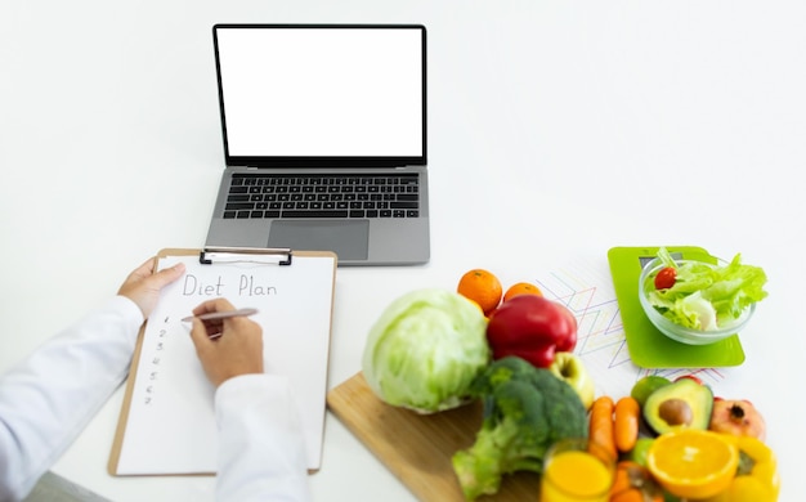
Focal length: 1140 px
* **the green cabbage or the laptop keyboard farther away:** laptop keyboard
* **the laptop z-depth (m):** 1.64
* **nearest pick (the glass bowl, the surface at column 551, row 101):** glass bowl
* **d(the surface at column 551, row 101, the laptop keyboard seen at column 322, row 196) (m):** 0.43
